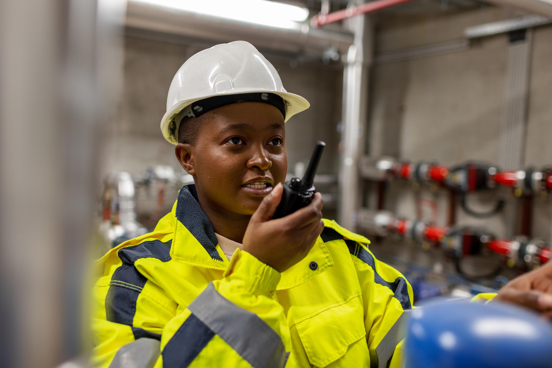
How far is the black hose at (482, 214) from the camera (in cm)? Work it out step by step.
Edges: (459, 199), (503, 206)
Real size: about 35.1 cm
Size in the image = sqrt((503 - 459)^2 + (206 - 199)^2) = 45 px
Focal length: about 400 px
Distance from the camera = focal length * real size / size in the image = 400 * 35.1 / 45 = 312.0 cm
